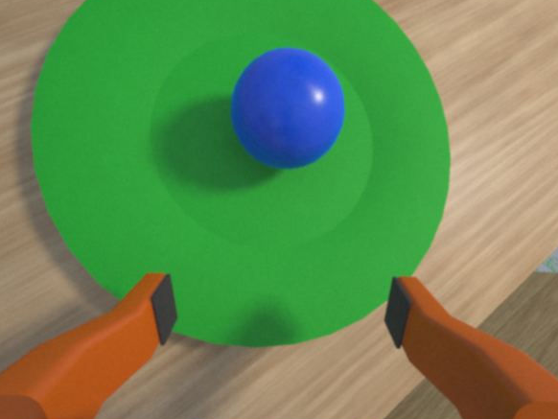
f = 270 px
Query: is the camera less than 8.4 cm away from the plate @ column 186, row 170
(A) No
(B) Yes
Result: A
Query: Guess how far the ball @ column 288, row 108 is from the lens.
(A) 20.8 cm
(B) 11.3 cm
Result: B
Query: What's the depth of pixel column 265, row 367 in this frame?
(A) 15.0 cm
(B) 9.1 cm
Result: A
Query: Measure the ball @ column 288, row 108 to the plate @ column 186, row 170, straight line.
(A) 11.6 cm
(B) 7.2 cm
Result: B
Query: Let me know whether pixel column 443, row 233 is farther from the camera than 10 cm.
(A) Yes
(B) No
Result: A
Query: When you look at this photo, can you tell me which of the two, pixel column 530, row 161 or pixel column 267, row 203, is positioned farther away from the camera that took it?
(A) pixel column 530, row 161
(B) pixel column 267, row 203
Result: A
